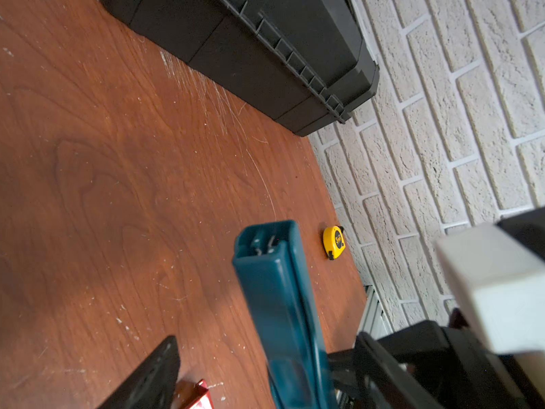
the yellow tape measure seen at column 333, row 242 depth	45.2 cm
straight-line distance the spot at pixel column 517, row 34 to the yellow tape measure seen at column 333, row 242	44.4 cm
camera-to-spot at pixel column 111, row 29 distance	24.2 cm
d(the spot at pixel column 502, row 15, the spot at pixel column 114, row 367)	68.5 cm
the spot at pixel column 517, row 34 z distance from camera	39.1 cm
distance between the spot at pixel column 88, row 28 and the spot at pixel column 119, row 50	2.7 cm
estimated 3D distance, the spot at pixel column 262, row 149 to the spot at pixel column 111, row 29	23.2 cm
